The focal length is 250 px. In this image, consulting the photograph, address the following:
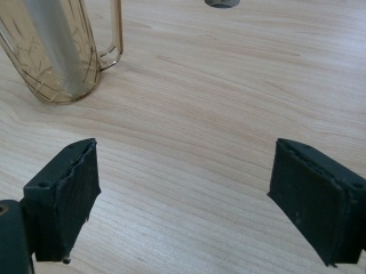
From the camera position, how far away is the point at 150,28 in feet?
1.005

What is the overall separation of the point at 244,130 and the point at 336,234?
0.469ft

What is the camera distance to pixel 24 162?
0.185m

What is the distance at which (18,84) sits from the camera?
24.1cm

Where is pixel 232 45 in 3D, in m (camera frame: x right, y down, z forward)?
(0.055, -0.104, 0.285)

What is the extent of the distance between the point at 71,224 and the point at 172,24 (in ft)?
0.963

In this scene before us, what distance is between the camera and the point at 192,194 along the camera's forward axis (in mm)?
174

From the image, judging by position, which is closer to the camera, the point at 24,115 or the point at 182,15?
the point at 24,115

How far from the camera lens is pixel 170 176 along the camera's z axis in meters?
0.182

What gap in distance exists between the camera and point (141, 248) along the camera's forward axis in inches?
5.95

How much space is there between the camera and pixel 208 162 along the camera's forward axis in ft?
0.624

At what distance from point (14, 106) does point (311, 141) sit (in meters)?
0.263

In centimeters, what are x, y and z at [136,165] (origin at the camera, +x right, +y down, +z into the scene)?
(-3.6, 2.1, 18.7)

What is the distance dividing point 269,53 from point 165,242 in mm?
222

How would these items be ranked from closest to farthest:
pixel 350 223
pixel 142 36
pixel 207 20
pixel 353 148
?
pixel 350 223 < pixel 353 148 < pixel 142 36 < pixel 207 20

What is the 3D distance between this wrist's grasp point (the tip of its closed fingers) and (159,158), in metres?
0.081

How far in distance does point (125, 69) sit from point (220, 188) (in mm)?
159

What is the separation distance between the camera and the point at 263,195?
17.5cm

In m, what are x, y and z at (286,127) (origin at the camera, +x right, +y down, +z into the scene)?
(0.085, -0.008, 0.213)

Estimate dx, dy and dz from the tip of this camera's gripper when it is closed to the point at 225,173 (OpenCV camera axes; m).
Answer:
(0.031, 0.019, 0.072)

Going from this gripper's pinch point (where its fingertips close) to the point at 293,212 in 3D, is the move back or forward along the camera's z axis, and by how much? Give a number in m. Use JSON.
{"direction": "back", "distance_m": 0.023}

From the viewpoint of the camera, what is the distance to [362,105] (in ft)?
0.756

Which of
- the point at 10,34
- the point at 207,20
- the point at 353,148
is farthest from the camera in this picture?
the point at 207,20

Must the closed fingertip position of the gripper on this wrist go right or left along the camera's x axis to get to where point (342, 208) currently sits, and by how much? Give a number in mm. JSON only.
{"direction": "right", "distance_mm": 42}

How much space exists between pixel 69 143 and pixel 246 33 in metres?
0.235

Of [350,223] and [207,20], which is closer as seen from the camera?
[350,223]

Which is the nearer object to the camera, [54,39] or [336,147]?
[54,39]
